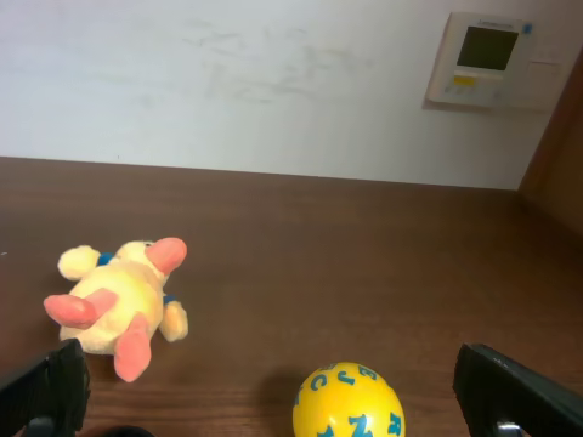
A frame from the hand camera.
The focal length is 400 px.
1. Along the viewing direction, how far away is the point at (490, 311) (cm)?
about 40.7 centimeters
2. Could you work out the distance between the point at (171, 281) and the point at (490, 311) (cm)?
about 32.0 centimeters
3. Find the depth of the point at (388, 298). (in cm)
about 40.1 centimeters
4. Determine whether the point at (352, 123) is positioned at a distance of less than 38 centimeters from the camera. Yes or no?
no
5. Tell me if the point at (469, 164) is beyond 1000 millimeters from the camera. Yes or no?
no
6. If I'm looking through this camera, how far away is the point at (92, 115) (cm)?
about 55.0 centimeters
